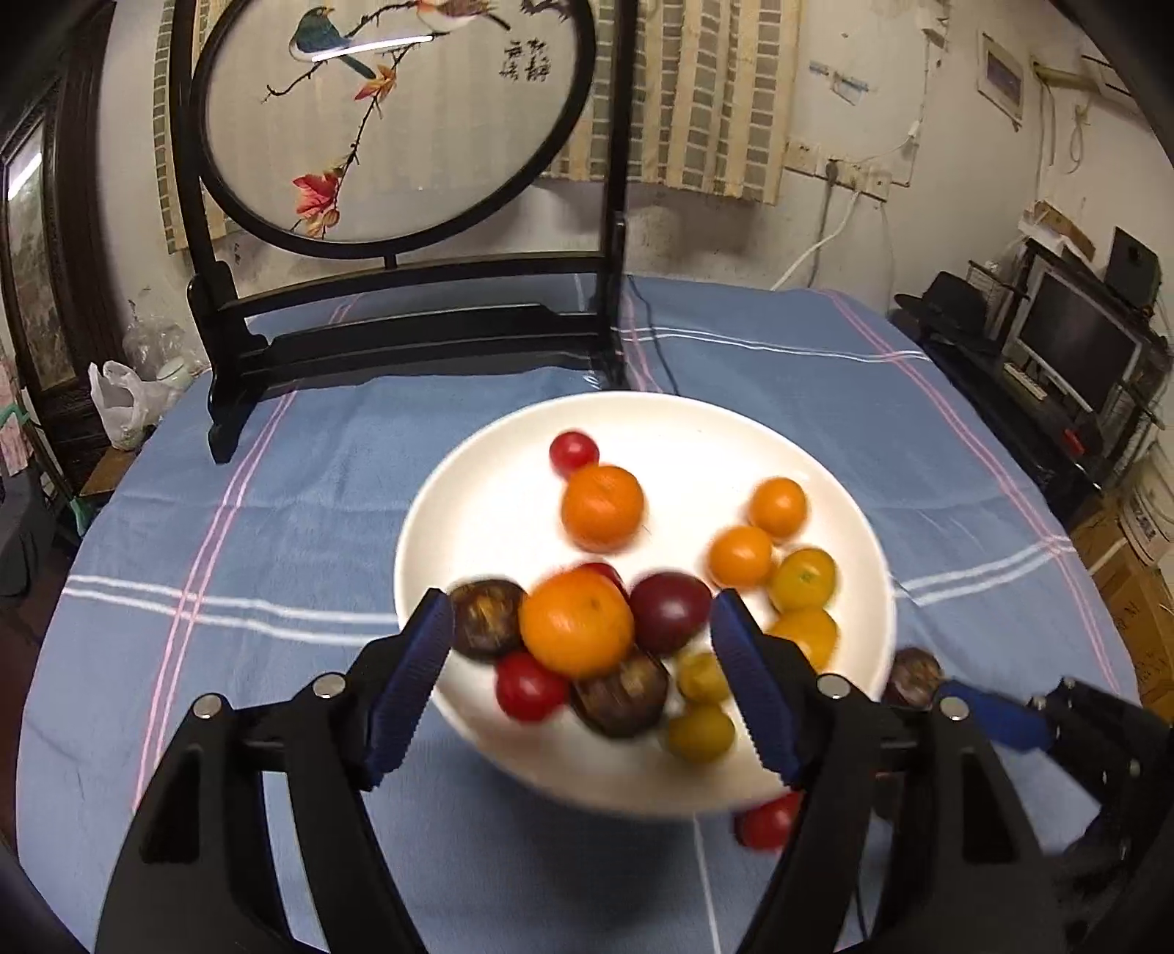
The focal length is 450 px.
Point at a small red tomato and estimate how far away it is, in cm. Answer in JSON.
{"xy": [574, 452], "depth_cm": 27.0}
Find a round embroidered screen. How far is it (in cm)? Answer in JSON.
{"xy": [397, 118], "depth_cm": 21.4}
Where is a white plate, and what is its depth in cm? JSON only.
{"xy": [470, 507], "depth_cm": 24.9}
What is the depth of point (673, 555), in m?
0.24
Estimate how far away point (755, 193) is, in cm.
74.0
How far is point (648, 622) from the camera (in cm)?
18.0
